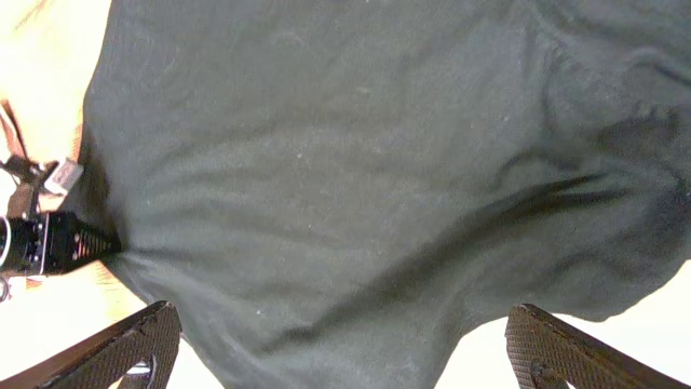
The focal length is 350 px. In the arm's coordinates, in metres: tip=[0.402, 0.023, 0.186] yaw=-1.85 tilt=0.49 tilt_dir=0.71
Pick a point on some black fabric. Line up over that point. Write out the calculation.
Black fabric: pixel (387, 166)
Where the gripper would land: (445, 201)
Offset right in the picture ~ -0.047 m
Offset up in the picture ~ 0.024 m
Picture right, in the arm's axes = (cos(yaw), sin(yaw)) = (cos(-1.85), sin(-1.85)) = (-0.276, -0.961)
Picture up, in the arm's axes = (-sin(yaw), cos(yaw)) = (0.961, -0.276)
Move = offset right * picture right + offset up * picture up = -0.047 * (-0.276, -0.961) + 0.024 * (0.961, -0.276) = (0.036, 0.039) m
New position = tip + move = (0.402, 0.023) + (0.036, 0.039) = (0.438, 0.062) m
Distance to move = sqrt(0.036**2 + 0.039**2) = 0.053 m
Lined up before moving (within 0.02 m)? 0.053 >= 0.02, so no
